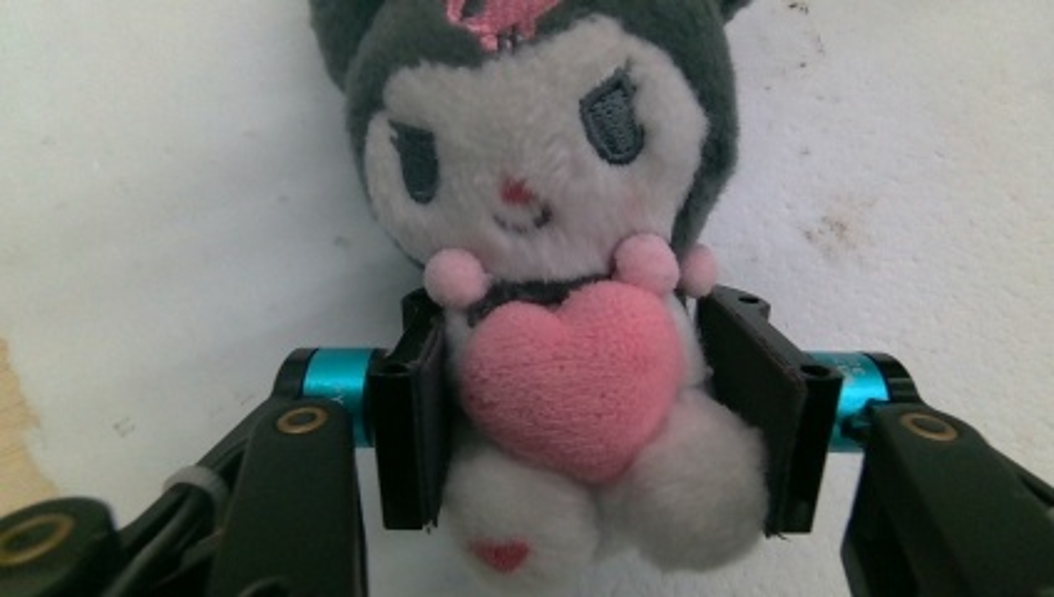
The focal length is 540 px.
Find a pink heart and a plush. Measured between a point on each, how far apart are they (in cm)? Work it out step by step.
Pink heart: at (572, 369), depth ≈ 6.1 cm
Plush: at (540, 115), depth ≈ 6.8 cm
Gap across the image ≈ 3.1 cm
Depth gap = 6.8 - 6.1 = 0.7 cm
Distance = sqrt(gap across the image^2 + depth gap^2) = sqrt(3.1^2 + 0.7^2) = 3.2 cm
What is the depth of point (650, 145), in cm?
7.1
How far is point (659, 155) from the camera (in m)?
0.07
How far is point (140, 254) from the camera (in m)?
0.12
